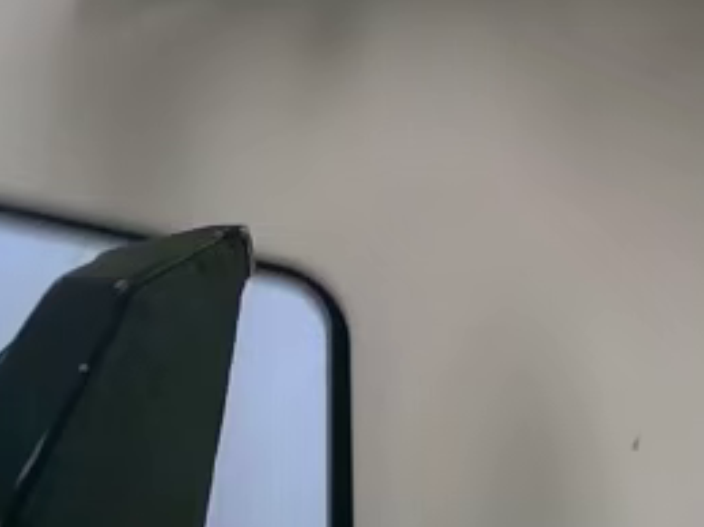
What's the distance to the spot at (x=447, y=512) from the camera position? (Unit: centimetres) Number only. 19.3
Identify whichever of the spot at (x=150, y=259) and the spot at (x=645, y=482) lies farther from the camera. spot at (x=645, y=482)
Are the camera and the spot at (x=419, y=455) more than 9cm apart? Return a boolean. True
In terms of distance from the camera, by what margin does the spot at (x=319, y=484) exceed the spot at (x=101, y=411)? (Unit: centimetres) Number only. 11.8
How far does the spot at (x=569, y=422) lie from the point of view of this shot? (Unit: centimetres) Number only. 19.6
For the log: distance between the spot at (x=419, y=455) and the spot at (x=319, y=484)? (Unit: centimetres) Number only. 2.0
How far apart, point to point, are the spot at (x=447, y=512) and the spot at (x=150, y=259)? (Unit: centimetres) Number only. 11.8
